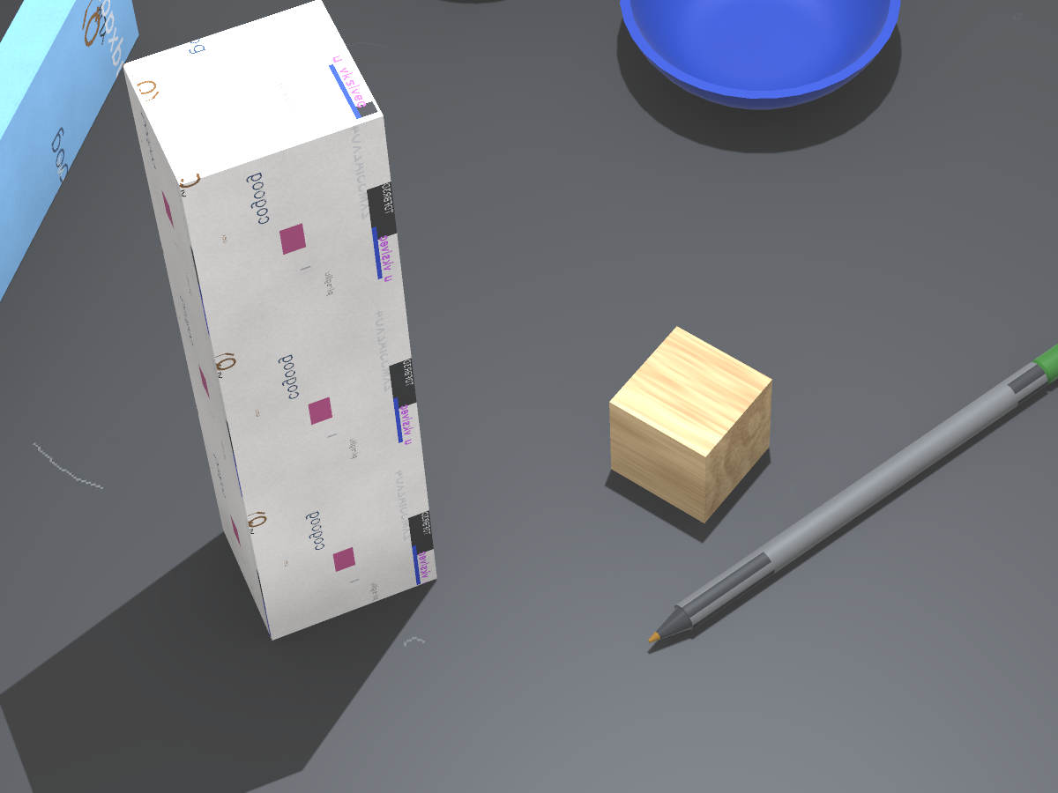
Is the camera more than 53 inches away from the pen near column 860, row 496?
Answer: No.
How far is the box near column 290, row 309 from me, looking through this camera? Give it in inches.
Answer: 26.5 inches.
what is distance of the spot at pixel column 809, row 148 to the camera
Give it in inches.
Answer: 34.1 inches.
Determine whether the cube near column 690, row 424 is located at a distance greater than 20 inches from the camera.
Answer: Yes.
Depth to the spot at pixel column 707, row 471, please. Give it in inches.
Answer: 30.4 inches.
